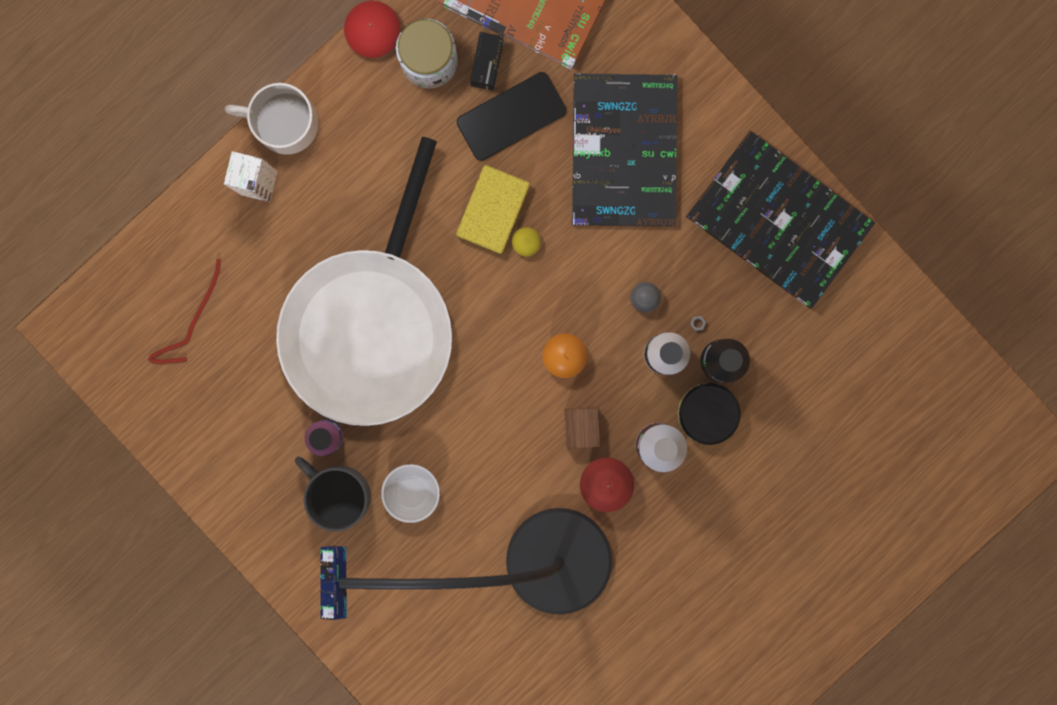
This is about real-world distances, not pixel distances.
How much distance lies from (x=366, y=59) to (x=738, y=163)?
0.535 m

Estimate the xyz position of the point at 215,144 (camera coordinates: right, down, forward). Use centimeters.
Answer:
(-43.4, -28.8, 339.9)

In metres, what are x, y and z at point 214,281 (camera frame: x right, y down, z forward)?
(-0.435, -0.098, 3.391)

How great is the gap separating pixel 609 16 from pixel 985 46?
912 mm

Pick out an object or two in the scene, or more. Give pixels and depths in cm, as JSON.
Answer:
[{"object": "box", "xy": [250, 177], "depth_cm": 319.3}, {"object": "mug", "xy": [334, 496], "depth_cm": 339.2}]

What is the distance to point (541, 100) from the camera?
339.2 cm

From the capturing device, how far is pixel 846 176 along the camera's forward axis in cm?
404.6

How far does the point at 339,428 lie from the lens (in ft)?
11.073

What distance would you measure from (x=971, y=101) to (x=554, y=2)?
975 millimetres

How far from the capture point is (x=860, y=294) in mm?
3399

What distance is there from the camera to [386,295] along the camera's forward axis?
3394mm

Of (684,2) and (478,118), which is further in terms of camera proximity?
(684,2)

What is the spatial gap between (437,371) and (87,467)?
36.18 inches

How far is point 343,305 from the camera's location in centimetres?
339.3

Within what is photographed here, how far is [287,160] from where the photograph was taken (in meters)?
3.399

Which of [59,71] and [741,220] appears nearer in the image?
[741,220]

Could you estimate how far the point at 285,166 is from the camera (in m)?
3.399
